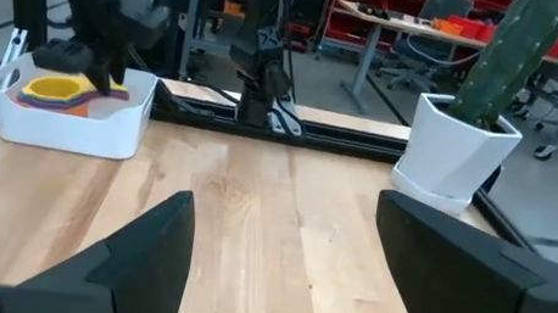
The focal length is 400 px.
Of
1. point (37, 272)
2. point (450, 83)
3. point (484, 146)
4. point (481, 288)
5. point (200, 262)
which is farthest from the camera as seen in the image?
point (450, 83)

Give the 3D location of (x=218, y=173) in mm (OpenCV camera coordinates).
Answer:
(-82, 23, 530)

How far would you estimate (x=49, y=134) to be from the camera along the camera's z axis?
0.468m

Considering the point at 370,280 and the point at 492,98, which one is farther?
the point at 492,98

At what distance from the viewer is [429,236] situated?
3.29 inches

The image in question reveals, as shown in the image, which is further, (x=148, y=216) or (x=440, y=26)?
(x=440, y=26)

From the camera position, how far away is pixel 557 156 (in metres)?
3.242

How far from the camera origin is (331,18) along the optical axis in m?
3.843

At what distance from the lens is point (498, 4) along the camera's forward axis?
3.861 meters

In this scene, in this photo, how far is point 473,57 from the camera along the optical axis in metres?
3.351

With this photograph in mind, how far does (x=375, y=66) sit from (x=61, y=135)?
3.812m

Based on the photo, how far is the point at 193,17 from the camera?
2464 mm

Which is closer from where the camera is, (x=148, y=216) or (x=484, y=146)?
(x=148, y=216)

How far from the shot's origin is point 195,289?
360mm

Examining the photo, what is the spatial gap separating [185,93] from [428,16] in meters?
3.378

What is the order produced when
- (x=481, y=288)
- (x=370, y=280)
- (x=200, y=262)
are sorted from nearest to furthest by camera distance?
(x=481, y=288), (x=200, y=262), (x=370, y=280)

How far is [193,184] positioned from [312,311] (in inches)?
8.39

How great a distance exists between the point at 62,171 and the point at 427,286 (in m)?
0.464

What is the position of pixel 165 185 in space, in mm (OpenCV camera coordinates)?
(-141, 36, 477)

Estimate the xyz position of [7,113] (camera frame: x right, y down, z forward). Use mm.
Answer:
(-332, -52, 452)

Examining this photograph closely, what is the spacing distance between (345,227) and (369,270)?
69 mm

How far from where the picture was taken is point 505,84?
514mm

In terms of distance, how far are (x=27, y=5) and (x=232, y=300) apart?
48.1 cm
